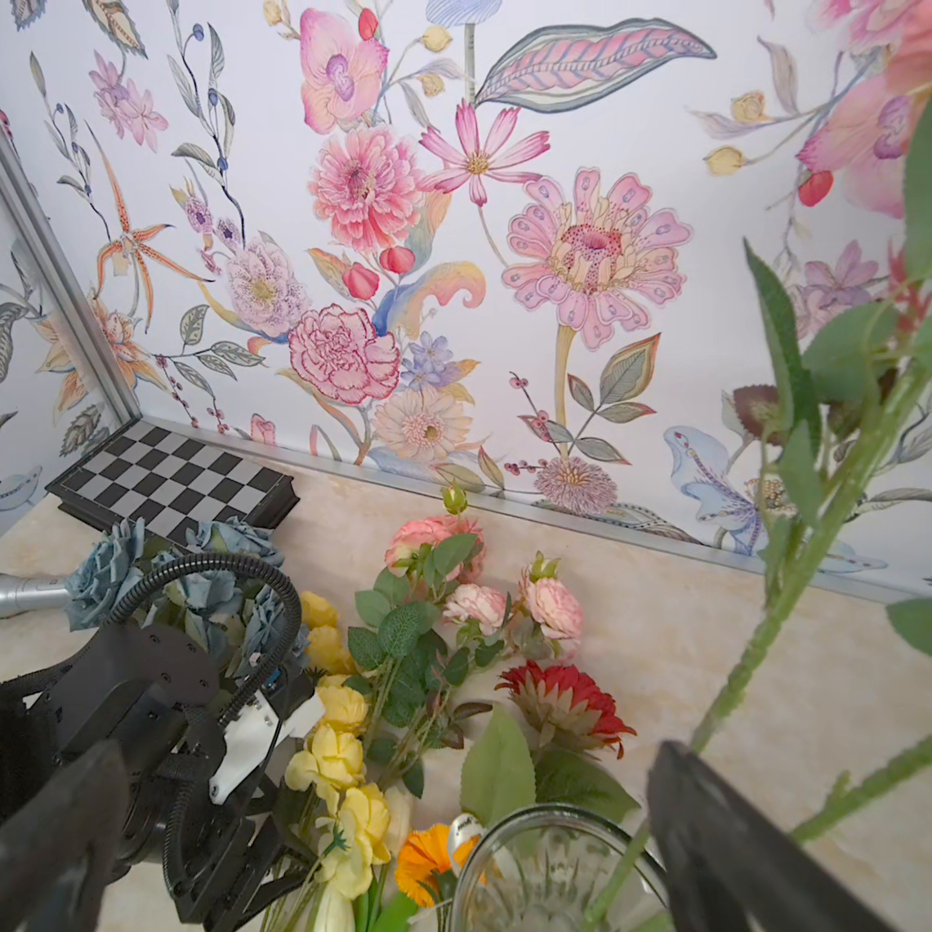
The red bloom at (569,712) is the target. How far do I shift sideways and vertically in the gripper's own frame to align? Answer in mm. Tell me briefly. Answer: You'd move 142 mm right and 260 mm down.
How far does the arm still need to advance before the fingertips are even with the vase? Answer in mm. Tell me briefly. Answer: 89 mm forward.
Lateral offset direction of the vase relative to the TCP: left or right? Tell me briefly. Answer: The vase? right.
